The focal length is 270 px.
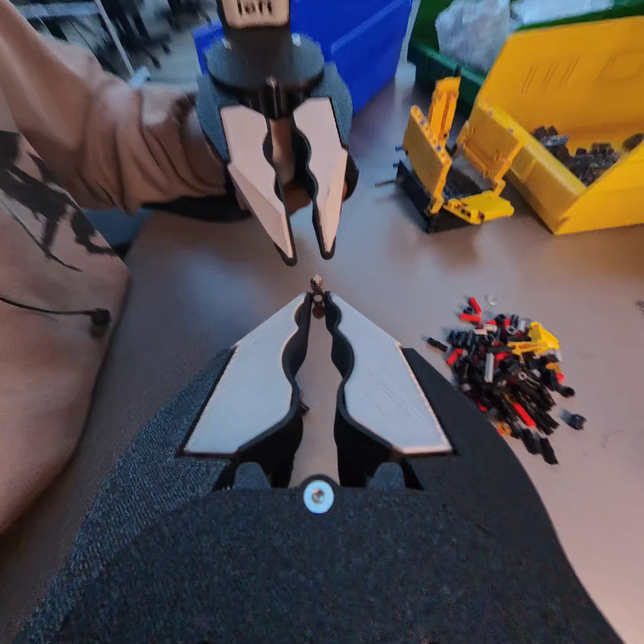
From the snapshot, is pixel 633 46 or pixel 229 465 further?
pixel 633 46

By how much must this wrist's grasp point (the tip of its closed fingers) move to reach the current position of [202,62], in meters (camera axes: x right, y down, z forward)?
(-0.167, -0.348, 0.224)

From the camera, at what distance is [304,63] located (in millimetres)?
168

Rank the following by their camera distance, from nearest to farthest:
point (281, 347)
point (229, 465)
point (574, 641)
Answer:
point (574, 641) < point (229, 465) < point (281, 347)

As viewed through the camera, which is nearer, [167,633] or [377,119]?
[167,633]

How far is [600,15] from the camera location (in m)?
0.32

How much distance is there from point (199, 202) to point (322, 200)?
23.1 centimetres

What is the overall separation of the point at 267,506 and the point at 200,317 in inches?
8.70

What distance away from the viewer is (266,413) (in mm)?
72

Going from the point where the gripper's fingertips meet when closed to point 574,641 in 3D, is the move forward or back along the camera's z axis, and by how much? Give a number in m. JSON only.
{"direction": "back", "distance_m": 0.116}

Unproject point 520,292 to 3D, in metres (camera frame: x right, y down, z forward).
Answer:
(0.175, -0.026, 0.239)

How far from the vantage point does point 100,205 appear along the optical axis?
12.45 inches

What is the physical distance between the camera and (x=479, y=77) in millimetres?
356

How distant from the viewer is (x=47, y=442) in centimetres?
17.0

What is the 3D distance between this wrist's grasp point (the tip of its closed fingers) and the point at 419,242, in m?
0.17

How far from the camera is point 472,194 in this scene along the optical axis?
10.52 inches

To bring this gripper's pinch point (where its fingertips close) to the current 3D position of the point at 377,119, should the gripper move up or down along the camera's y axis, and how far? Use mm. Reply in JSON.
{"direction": "up", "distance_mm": 301}

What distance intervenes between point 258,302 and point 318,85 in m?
0.16

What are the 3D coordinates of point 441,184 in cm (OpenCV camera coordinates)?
(10.8, -12.4, 24.4)

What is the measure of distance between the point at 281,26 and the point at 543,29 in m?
0.30

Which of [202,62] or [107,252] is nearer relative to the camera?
[107,252]

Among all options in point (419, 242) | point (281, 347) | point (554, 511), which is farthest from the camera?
point (419, 242)

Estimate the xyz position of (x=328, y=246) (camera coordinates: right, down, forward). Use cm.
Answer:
(0.4, -4.1, 14.5)

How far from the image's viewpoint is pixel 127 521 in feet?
0.17

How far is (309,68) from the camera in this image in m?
0.17

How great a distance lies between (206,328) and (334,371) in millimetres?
119

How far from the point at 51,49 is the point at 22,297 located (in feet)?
0.78
